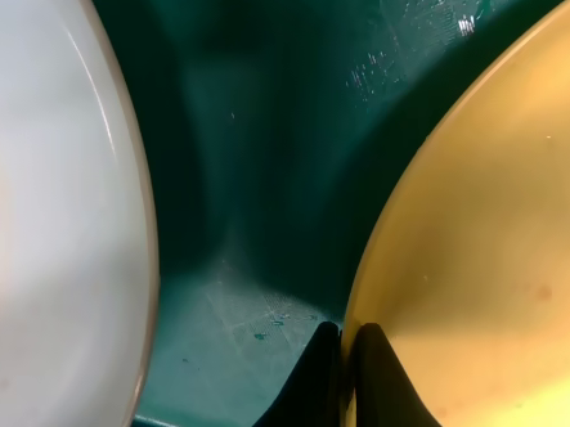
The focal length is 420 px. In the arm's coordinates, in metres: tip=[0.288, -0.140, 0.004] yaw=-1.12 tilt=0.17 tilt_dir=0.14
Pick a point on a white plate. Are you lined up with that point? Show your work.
White plate: pixel (44, 328)
Going straight down, the gripper lands at: (343, 322)
Gap right in the picture ~ -0.065 m
Gap up in the picture ~ 0.005 m
Picture right, in the arm's axes = (cos(yaw), sin(yaw)) = (cos(-1.12), sin(-1.12)) = (0.436, -0.900)
Picture up, in the arm's axes = (-sin(yaw), cos(yaw)) = (0.900, 0.436)
Move = gap right * picture right + gap up * picture up = -0.065 * (0.436, -0.900) + 0.005 * (0.900, 0.436) = (-0.024, 0.061) m
Goal = tip + move = (0.288, -0.140) + (-0.024, 0.061) = (0.264, -0.079) m
Distance to move = sqrt((-0.024)**2 + 0.061**2) = 0.066 m
Lined up (within 0.02 m)? 0.066 >= 0.02, so no
